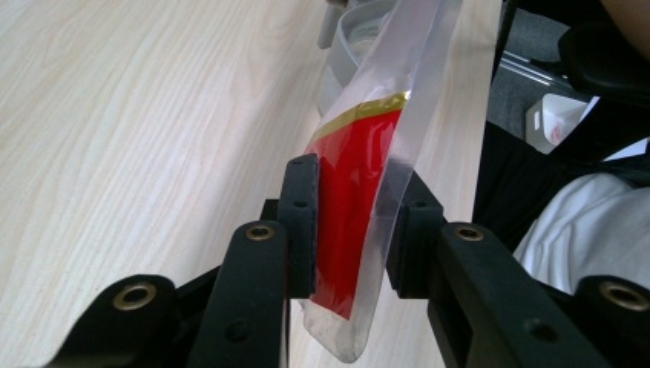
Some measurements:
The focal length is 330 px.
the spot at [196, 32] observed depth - 34.5 cm
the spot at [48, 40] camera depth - 31.5 cm
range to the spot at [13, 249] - 25.1 cm
